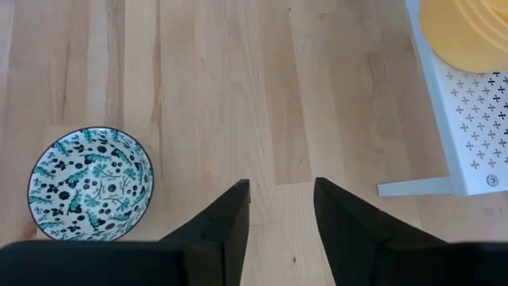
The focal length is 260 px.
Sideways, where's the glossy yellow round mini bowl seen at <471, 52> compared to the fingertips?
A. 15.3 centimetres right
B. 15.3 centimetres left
A
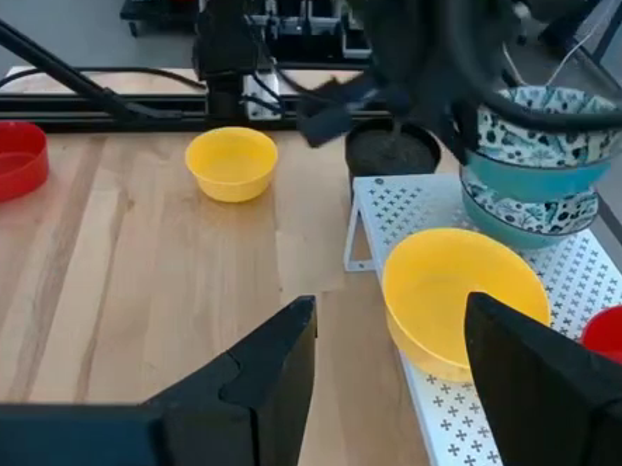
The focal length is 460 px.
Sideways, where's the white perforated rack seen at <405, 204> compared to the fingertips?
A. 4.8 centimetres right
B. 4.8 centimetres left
A
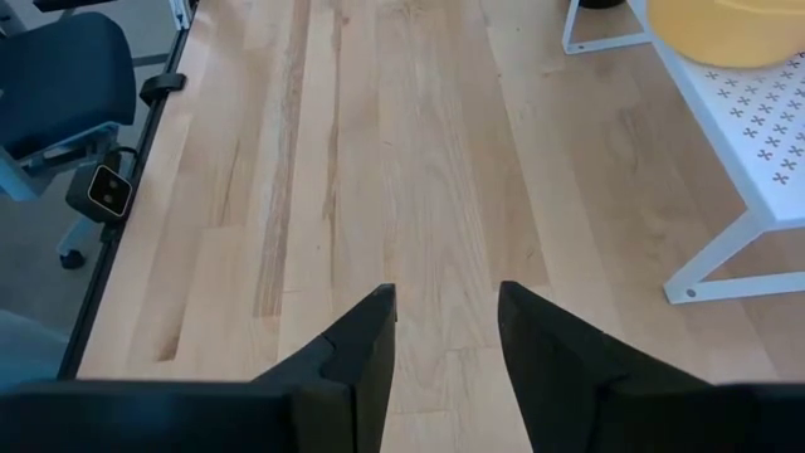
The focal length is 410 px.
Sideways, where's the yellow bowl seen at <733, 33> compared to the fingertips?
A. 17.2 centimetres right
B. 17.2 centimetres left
A
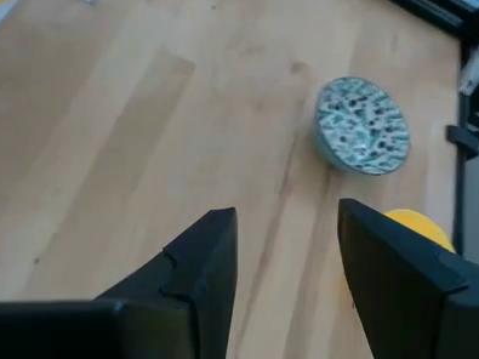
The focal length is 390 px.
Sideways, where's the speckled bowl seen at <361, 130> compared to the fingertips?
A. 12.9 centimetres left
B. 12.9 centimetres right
B
